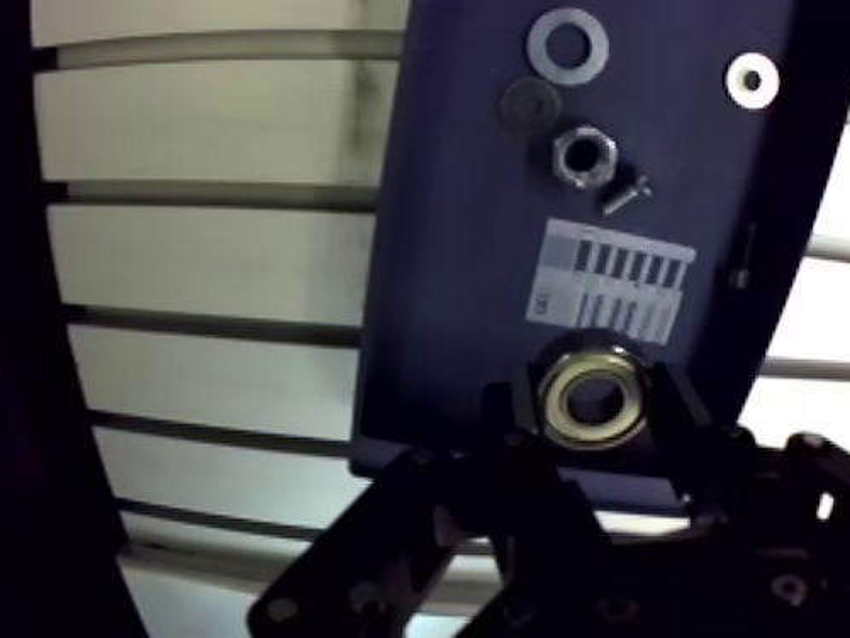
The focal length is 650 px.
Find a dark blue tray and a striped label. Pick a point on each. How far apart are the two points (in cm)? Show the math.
Dark blue tray: pixel (460, 255), depth ≈ 20.6 cm
Striped label: pixel (611, 279), depth ≈ 20.8 cm
Offset across the image ≈ 4.9 cm
Depth offset = 20.8 − 20.6 = 0.2 cm
Total distance = √(offset across the image² + depth offset²) = √(4.9² + 0.2²) = 4.9 cm
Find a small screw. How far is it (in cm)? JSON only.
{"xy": [621, 195], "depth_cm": 19.0}
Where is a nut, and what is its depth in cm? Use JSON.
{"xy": [587, 158], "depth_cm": 18.5}
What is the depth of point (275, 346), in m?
0.228
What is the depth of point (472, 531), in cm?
13.2
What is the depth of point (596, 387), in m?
0.176
